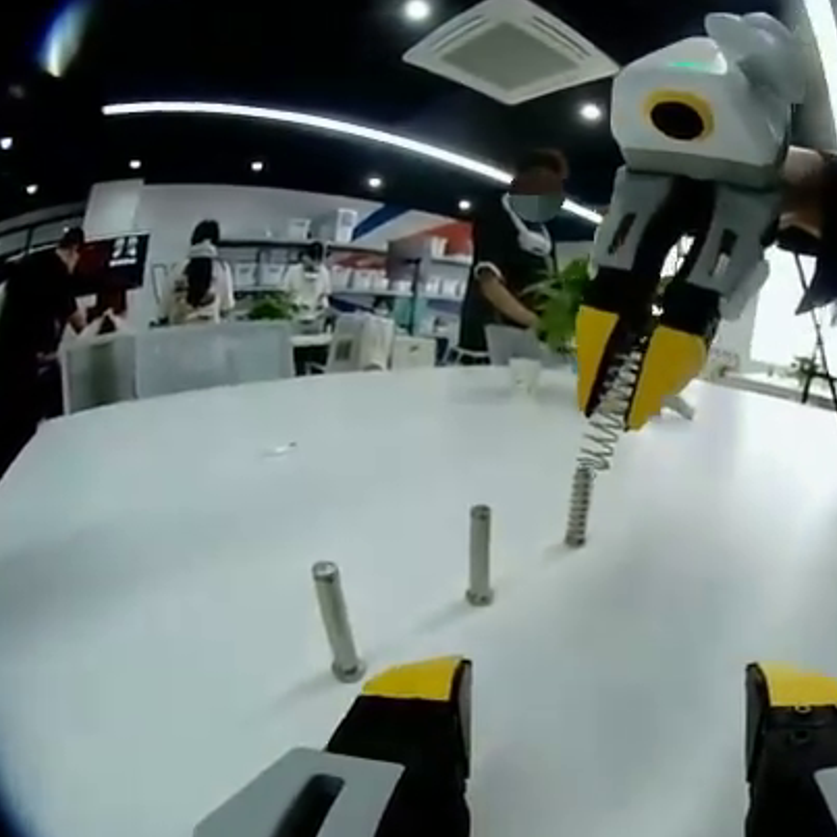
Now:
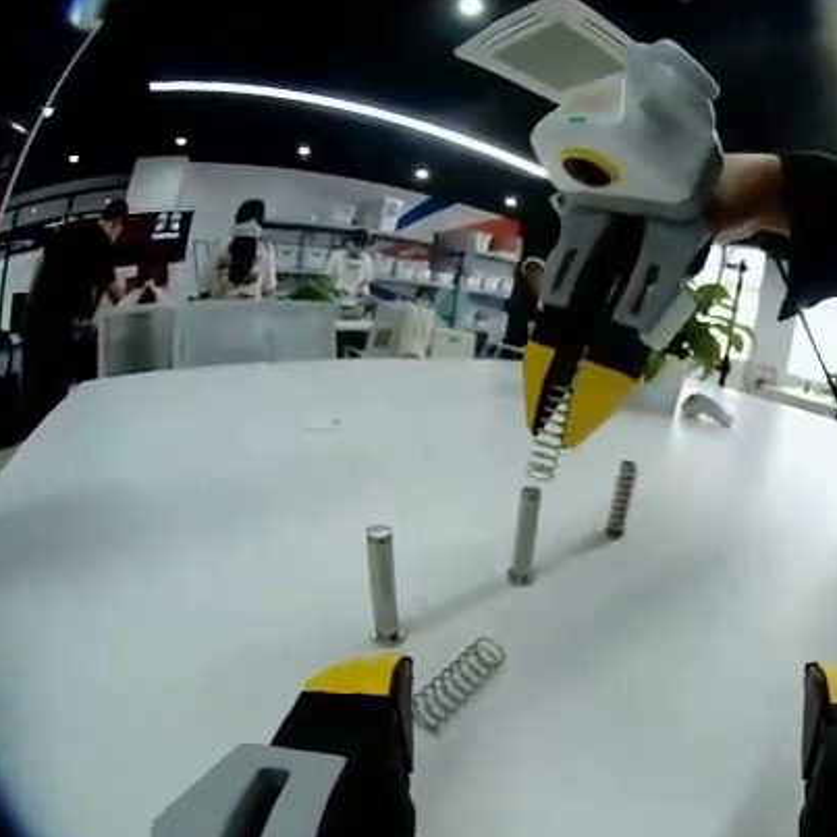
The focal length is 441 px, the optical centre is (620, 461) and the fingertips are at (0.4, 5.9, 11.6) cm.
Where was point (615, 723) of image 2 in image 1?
[581, 744]
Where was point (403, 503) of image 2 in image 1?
[364, 526]
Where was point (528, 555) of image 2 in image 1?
[484, 575]
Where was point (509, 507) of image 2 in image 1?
[463, 528]
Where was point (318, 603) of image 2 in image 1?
[283, 633]
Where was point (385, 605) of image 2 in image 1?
[340, 641]
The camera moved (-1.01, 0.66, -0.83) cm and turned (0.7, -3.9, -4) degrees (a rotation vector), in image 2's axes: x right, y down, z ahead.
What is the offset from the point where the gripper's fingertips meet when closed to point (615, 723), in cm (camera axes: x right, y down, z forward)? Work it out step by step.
Same point in image 1: (581, 744)
Lens distortion: too large to triangulate
Depth ≈ 16.0 cm
Right of the camera ≈ -0.2 cm
Down from the camera ≈ 10.9 cm
From the fingertips = (right, down, depth) − fingertips = (-0.2, 10.9, 16.0) − (0.4, 5.9, 11.6) = (-0.6, 5.0, 4.4) cm
Would the fingertips close on that exact spot? no
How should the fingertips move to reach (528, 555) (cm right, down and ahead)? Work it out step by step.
Same point in image 1: (484, 575)
Lens distortion: too large to triangulate
Depth ≈ 24.0 cm
Right of the camera ≈ -5.2 cm
Down from the camera ≈ 5.3 cm
From the fingertips = (right, down, depth) − fingertips = (-5.2, 5.3, 24.0) − (0.4, 5.9, 11.6) = (-5.6, -0.6, 12.4) cm
Would the fingertips close on that exact spot? no
